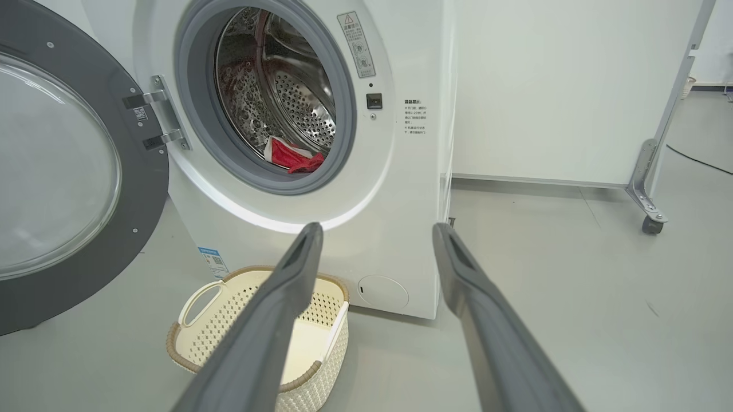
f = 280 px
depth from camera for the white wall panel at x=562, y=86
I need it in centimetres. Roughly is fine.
From the viewpoint of this photo, the white wall panel at x=562, y=86 is 75 cm away.
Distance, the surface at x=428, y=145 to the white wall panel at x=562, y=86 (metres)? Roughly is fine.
Measured in 3D, the distance from the surface at x=428, y=145 to the white wall panel at x=562, y=86 is 0.65 m.
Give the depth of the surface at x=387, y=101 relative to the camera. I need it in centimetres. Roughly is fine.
Relative to the camera, the surface at x=387, y=101 sits at a depth of 37 cm.
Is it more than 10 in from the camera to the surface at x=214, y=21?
Yes.
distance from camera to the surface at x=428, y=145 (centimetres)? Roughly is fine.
Seen from the camera, the surface at x=428, y=145 lies at a depth of 36 cm.
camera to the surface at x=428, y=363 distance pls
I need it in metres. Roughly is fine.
From the lens, the surface at x=428, y=363 is about 0.50 m away.
